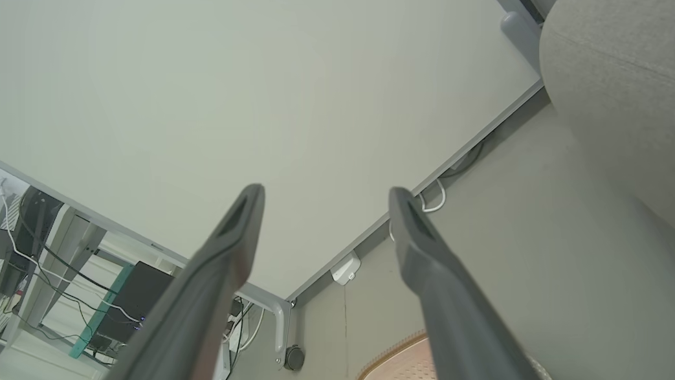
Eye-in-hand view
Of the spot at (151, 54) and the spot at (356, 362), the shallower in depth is the spot at (151, 54).
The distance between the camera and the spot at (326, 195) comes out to 81.2 centimetres.
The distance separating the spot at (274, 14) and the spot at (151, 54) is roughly 25.6 centimetres.
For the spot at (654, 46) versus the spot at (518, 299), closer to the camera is the spot at (654, 46).
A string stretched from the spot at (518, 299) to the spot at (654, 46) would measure 45.4 centimetres.
